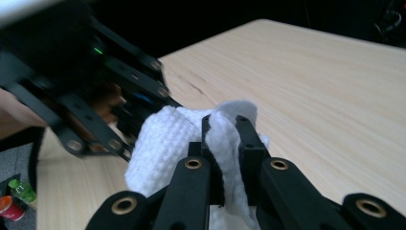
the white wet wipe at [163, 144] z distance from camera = 8.9 centimetres.
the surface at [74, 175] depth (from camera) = 26.4 centimetres.
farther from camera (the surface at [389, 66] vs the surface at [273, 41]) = The surface at [273, 41].
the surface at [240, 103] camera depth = 10.7 centimetres.
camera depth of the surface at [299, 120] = 27.7 centimetres.
